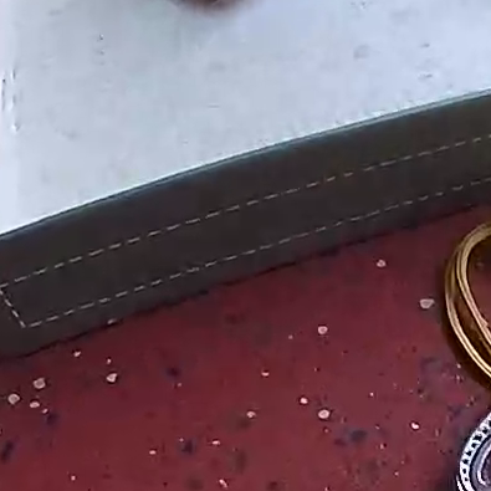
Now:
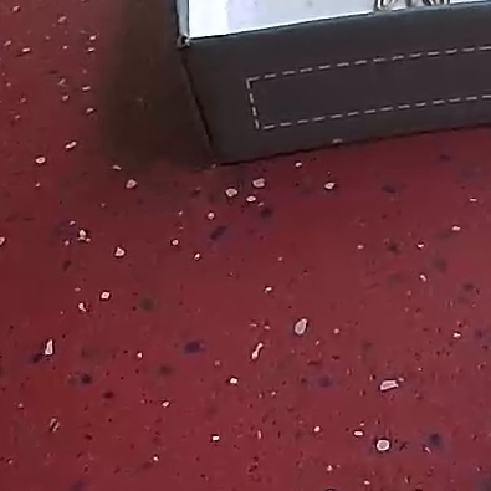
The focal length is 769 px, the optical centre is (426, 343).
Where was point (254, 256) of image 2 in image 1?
[46, 477]
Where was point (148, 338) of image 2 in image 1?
out of view
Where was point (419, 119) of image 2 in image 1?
[196, 283]
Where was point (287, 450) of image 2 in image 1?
out of view
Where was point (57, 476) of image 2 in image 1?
out of view
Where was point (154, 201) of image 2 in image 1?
out of view
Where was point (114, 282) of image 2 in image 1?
out of view
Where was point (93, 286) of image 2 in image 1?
out of view
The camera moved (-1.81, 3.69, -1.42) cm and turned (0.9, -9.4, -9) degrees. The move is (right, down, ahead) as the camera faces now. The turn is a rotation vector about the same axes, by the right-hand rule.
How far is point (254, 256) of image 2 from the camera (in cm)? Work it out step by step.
Same point in image 1: (46, 477)
Lens distortion: too large to triangulate
Estimated depth ≈ 16.2 cm
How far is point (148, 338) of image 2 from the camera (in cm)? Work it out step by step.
Same point in image 1: out of view, so can't triangulate
Estimated depth ≈ 15.2 cm
